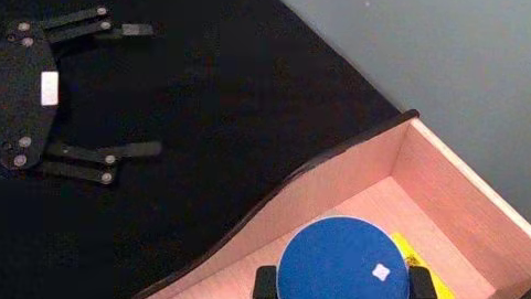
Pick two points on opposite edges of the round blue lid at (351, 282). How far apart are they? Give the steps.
Actual size ≈ 4.7 cm
Edge pixels: (277, 282), (407, 282)
Apparent size = 407 − 277 = 130 px
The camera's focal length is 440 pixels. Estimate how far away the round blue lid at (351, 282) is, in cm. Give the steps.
Distance = focal length × actual size / apparent size = 440 × 4.7 / 130 = 15.9 cm
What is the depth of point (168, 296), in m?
0.220
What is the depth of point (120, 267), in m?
0.313
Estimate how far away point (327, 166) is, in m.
0.225
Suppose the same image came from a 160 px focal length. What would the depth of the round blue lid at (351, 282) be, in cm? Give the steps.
Distance = focal length × actual size / apparent size = 160 × 4.7 / 130 = 5.8 cm
